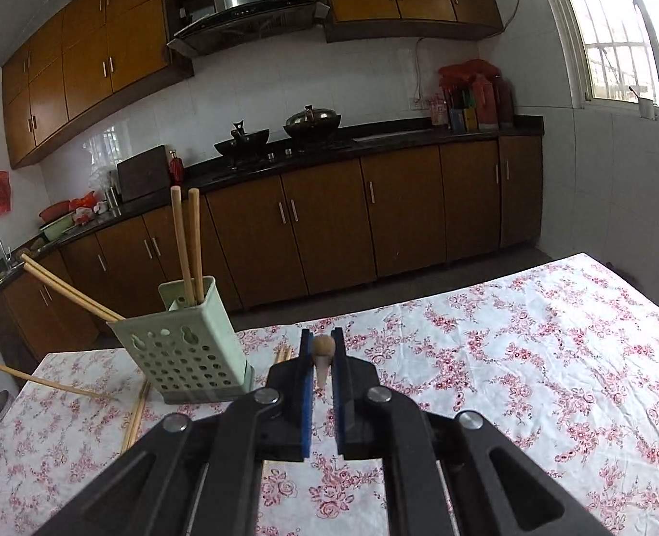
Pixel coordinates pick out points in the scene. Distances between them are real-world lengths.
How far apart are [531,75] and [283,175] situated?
62.32 inches

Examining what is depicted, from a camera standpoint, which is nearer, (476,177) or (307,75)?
(476,177)

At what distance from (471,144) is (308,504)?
5.132ft

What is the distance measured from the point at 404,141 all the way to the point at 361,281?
76.2cm

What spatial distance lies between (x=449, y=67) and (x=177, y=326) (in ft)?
6.89

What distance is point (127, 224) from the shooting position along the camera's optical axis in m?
1.28

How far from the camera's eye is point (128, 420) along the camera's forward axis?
0.936 ft

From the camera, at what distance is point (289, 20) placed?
3.997 feet

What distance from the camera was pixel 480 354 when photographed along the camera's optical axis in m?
0.31

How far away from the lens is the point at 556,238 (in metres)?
1.42

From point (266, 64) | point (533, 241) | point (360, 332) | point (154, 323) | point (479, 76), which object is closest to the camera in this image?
point (154, 323)

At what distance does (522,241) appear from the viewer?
1.58m

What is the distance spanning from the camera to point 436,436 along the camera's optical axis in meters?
0.07

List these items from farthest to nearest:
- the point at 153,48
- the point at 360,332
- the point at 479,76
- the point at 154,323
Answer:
the point at 479,76 > the point at 153,48 > the point at 360,332 > the point at 154,323

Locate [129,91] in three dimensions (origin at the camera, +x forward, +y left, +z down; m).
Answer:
(1.214, 1.170, -1.040)

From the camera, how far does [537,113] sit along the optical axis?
125.7cm

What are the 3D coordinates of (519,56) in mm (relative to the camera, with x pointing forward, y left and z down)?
(1168, -1172, -1279)

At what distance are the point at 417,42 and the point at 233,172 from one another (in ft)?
4.92

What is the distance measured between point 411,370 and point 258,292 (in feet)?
4.30

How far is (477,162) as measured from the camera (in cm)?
133.4

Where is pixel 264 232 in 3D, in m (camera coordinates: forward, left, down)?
(1.398, 0.313, -0.172)

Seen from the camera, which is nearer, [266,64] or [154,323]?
[154,323]

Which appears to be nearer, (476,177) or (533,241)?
(476,177)
